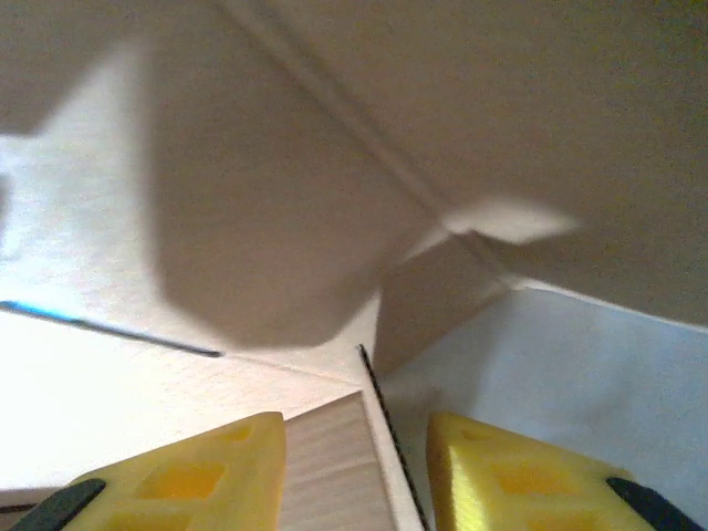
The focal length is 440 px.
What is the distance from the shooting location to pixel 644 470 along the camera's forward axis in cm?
9.1

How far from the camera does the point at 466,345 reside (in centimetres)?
12.0

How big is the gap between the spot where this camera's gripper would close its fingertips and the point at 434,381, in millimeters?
36

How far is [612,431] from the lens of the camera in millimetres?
96

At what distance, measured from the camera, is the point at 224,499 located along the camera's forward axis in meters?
0.060

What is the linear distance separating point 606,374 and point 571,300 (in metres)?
0.019

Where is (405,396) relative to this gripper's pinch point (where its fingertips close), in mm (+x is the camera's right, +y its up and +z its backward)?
(14, -1, -32)

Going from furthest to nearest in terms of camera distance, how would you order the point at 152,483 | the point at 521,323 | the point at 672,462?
1. the point at 521,323
2. the point at 672,462
3. the point at 152,483

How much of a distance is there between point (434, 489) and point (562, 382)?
0.041m

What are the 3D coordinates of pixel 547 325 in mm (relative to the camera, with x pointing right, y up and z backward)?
(49, -14, -110)

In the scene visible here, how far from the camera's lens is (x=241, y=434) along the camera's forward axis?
8.0cm

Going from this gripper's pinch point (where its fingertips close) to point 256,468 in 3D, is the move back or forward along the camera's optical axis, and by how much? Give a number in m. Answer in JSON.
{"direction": "back", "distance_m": 0.024}

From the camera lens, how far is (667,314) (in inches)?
3.78

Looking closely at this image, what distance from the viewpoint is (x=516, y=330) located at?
114mm

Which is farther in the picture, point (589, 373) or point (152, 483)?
point (589, 373)

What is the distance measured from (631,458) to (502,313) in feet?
0.139

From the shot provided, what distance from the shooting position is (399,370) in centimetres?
12.9

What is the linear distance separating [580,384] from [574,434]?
11 mm

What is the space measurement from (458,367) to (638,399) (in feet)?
0.138

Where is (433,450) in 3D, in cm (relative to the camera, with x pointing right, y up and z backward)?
(1.6, -3.7, -8.9)

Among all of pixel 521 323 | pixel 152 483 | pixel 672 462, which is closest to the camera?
pixel 152 483

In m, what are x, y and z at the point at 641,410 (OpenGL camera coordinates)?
(0.063, -0.031, -0.094)

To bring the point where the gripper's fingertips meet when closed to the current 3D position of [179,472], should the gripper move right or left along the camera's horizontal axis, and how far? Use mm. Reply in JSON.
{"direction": "left", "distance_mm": 29}

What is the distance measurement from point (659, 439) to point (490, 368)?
0.038 m

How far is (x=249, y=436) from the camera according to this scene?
0.258ft

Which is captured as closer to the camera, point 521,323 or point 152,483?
point 152,483

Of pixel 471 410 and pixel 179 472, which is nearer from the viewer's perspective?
pixel 179 472
